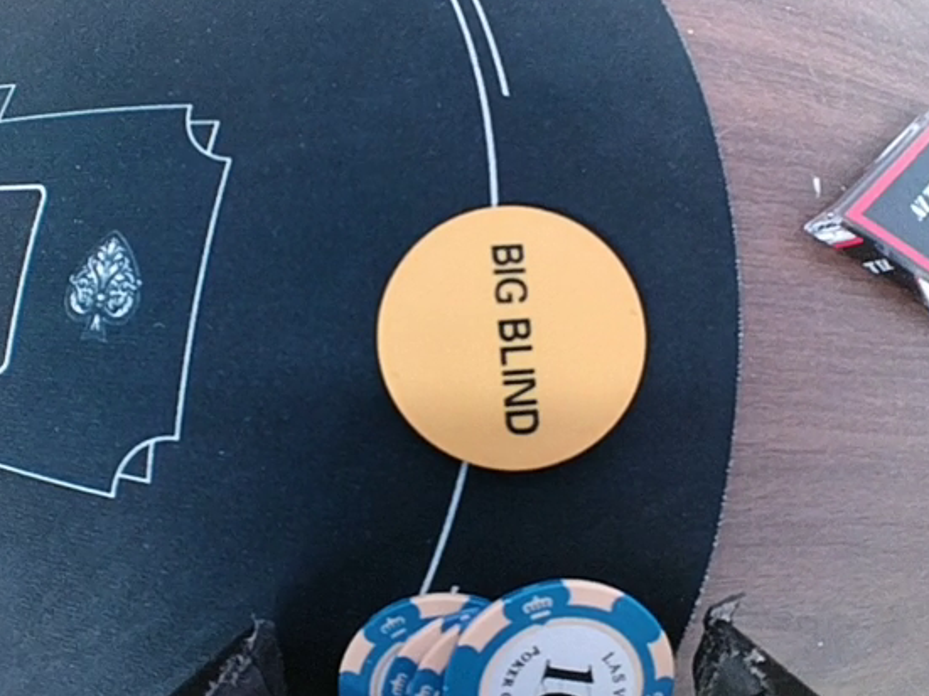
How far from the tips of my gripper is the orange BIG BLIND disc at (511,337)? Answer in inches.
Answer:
approx. 2.3 inches
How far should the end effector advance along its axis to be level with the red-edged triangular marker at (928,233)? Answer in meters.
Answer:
approx. 0.046 meters
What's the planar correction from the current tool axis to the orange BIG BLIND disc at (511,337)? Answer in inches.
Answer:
right: 0.1 inches, up: 1.9 inches
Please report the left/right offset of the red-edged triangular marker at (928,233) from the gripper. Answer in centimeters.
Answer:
right: 10.5 centimeters
